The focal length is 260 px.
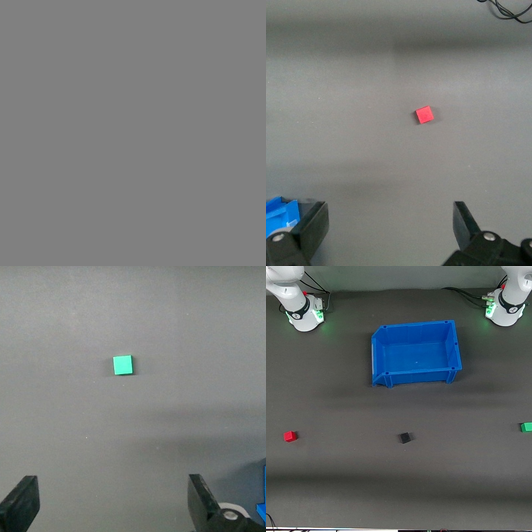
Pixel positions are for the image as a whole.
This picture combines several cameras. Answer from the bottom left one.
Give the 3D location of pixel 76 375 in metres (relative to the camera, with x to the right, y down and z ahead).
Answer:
(-0.121, -0.051, 0.551)

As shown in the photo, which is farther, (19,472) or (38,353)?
(19,472)

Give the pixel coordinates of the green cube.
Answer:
(122,365)

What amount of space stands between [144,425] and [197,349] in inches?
7.81

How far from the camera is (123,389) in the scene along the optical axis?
0.555 metres

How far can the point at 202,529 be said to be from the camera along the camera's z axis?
0.098 metres

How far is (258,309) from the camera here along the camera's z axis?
1.713 ft

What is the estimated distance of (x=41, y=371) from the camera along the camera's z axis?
550 mm

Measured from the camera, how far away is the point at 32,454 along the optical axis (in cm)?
58.3

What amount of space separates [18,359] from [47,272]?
19.2 cm

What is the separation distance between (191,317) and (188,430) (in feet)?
0.797

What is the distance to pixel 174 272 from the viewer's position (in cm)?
51.1

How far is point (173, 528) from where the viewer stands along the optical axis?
2.010 feet

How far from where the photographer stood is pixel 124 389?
1.819 feet

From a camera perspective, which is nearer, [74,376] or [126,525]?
[74,376]

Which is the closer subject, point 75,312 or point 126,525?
point 75,312

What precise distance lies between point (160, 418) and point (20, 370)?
0.322m

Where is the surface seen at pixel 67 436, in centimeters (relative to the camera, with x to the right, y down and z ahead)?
(-14.7, 8.3, 57.4)
